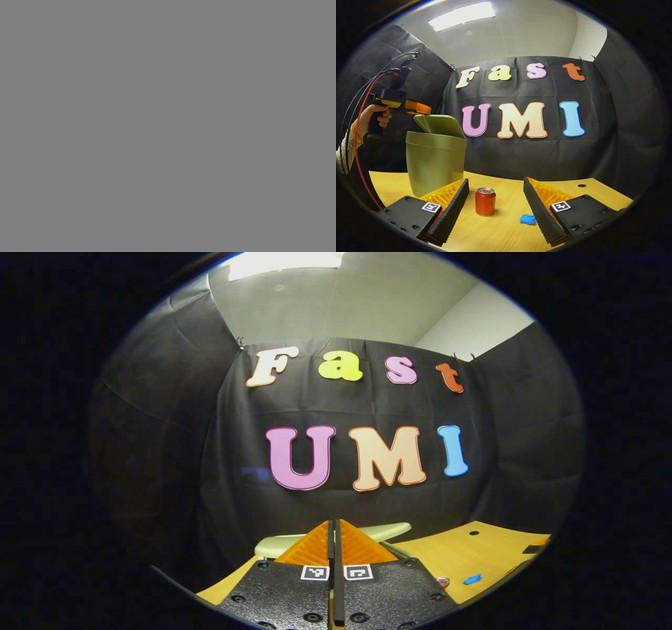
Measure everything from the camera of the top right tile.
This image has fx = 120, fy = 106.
<question>how much deeper in the frame is the point at (517, 112) than the red can at pixel (485, 201)
Don't use digits.</question>
<answer>Sixty-three centimetres.</answer>
<question>how much deeper in the frame is the point at (492, 143) than the green bin at pixel (434, 159)
Don't use digits.</question>
<answer>Sixty centimetres.</answer>
<question>how much deeper in the frame is the point at (474, 68) than the point at (410, 120)
Don't use digits.</question>
<answer>Fifty centimetres.</answer>
<question>nearer the camera? the point at (431, 143) or the point at (515, 85)</question>
<answer>The point at (431, 143).</answer>
<question>dist the red can at pixel (485, 201) to the green bin at pixel (434, 159)? Don't use digits.</question>
<answer>Twenty-one centimetres.</answer>
<question>Quick one: depth of the point at (453, 58)? Don't use digits.</question>
<answer>One hundred forty-three centimetres.</answer>
